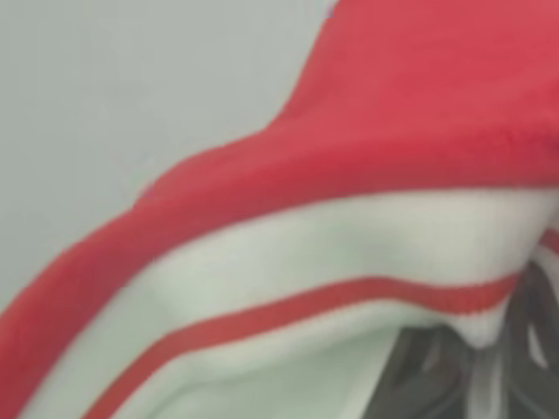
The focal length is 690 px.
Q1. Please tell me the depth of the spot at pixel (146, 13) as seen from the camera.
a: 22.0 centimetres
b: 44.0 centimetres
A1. b

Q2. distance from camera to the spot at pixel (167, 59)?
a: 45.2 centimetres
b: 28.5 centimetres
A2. a

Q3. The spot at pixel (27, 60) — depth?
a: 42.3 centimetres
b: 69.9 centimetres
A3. a

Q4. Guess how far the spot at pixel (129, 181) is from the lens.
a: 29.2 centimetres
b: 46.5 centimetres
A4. b

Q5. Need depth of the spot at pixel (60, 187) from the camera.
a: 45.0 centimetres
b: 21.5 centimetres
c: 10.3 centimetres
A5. a

